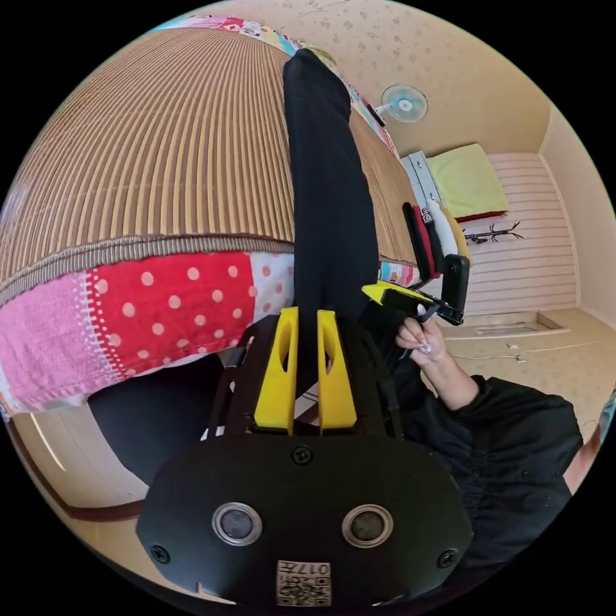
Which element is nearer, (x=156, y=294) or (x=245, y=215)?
(x=156, y=294)

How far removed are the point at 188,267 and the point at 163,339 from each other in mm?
52

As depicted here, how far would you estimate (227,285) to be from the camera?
0.12 meters

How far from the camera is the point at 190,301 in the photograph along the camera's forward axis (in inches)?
4.13

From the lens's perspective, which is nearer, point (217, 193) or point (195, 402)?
point (217, 193)

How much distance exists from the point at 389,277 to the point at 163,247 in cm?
41.0

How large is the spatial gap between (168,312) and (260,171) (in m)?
0.15

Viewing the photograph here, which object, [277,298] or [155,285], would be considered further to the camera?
[277,298]

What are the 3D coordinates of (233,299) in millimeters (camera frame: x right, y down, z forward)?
(-58, -12, 127)

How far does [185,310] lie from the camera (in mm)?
104

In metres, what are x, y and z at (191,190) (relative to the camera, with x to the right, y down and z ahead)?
(-0.085, -0.088, 0.093)

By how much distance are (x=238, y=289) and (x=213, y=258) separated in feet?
0.10

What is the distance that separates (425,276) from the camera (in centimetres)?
71.0

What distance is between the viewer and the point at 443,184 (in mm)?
1503

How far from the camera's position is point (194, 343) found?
0.393 feet

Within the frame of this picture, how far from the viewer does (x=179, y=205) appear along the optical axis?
89 mm

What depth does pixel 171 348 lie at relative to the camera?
0.11m

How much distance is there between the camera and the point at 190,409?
0.15 m

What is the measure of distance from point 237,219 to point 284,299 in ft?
0.26

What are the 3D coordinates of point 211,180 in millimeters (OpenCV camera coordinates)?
(-77, -103, 103)

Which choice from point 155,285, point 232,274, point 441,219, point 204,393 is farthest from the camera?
point 441,219

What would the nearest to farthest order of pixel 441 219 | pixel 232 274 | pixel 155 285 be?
pixel 155 285, pixel 232 274, pixel 441 219
